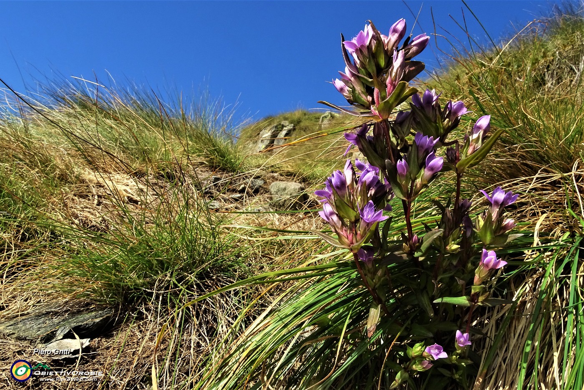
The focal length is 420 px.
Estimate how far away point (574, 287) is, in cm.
30.4
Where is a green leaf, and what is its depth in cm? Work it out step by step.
Position in the image: (479, 153)
Edges: (457, 171), (504, 129)
Size in the image = sqrt((504 - 457)**2 + (171 - 129)**2) = 63 px
Physical size ~ 3.6 cm
Distance from the camera = focal length * physical size / size in the image = 420 * 3.6 / 63 = 24.0 cm
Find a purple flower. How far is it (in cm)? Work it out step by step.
Position in the image: (478, 134)
Edges: (467, 155), (487, 115)
Size in the image = sqrt((487 - 467)**2 + (155 - 115)**2) = 45 px
Physical size ~ 2.6 cm
Distance from the camera = focal length * physical size / size in the image = 420 * 2.6 / 45 = 24.3 cm
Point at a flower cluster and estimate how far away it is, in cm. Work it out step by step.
Position in the image: (354, 203)
Edges: (347, 247), (360, 162)
Size in the image = sqrt((360 - 347)**2 + (247 - 162)**2) = 86 px
Physical size ~ 5.0 cm
Distance from the camera = focal length * physical size / size in the image = 420 * 5.0 / 86 = 24.4 cm
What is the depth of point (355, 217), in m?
0.24
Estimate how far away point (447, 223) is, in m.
0.26
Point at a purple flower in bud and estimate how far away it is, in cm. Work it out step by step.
Position in the image: (395, 72)
Edges: (378, 105), (402, 50)
Size in the image = sqrt((402 - 378)**2 + (105 - 50)**2) = 60 px
Physical size ~ 3.4 cm
Distance from the camera = focal length * physical size / size in the image = 420 * 3.4 / 60 = 23.8 cm
